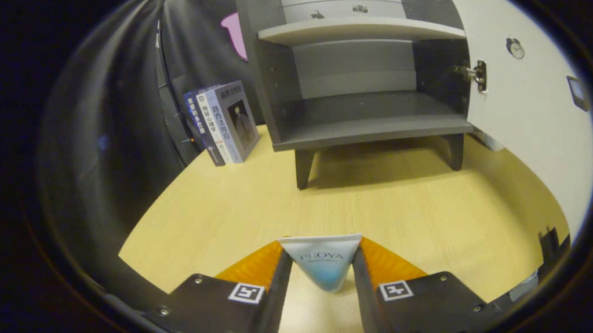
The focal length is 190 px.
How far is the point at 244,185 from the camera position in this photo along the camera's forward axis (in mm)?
475

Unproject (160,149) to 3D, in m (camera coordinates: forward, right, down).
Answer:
(0.685, -0.612, -0.086)

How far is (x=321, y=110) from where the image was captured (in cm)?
44.1

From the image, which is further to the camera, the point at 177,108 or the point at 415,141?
the point at 177,108

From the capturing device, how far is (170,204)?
0.493 m

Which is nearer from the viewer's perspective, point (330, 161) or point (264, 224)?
point (264, 224)

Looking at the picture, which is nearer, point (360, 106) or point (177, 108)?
point (360, 106)

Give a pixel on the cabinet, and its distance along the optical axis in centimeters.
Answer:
(353, 65), 46.6 centimeters

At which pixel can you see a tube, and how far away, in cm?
[323,264], 11.7 cm

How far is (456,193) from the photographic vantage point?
0.264 meters

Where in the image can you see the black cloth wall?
[121, 100]

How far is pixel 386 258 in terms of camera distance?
95mm

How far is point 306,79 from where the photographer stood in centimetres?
51.5

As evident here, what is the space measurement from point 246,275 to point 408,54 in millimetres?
663

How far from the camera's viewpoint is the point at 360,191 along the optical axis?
1.165ft

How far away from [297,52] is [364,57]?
0.651 feet

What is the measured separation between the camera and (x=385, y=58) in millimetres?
431

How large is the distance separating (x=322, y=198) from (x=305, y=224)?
0.074 m

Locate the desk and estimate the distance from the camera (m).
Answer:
[422,211], 0.267 m

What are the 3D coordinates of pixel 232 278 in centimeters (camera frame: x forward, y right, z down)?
(8.1, -3.7, 6.8)

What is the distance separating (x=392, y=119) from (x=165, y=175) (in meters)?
0.897
